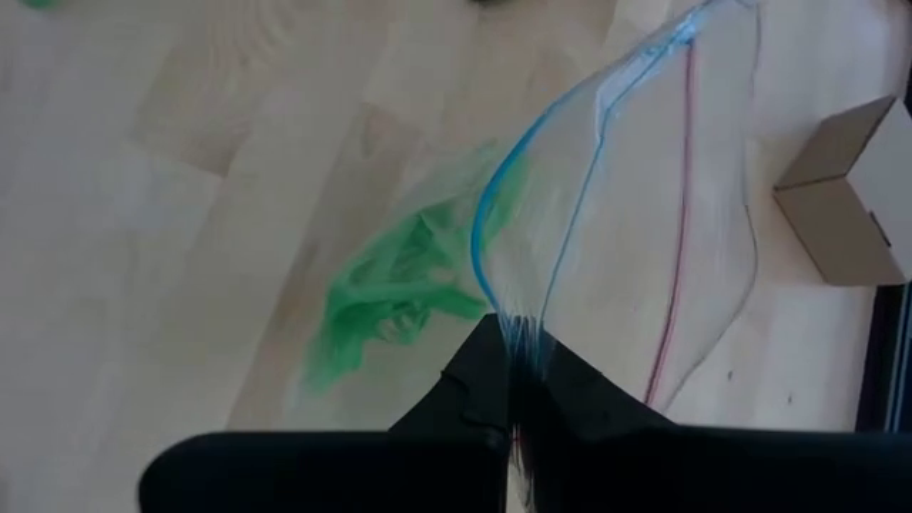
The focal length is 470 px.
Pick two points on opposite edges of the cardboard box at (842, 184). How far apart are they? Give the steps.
Actual size ≈ 14.0 cm
Edges: (842, 113), (842, 284)
Apparent size = 284 − 113 = 171 px
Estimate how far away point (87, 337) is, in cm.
19.1
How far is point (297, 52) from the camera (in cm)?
23.2
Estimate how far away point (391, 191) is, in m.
0.246
